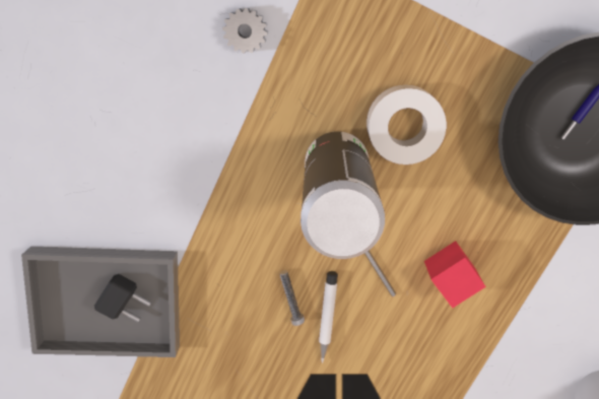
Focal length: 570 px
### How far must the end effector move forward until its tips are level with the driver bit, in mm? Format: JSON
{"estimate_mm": 373}

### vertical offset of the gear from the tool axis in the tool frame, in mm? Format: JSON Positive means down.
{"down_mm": -67}

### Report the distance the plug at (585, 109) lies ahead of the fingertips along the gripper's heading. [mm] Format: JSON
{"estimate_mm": 362}

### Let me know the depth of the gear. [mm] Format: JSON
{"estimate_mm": 440}

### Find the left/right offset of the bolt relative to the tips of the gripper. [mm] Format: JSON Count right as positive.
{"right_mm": -43}

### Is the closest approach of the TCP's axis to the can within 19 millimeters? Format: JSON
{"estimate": false}

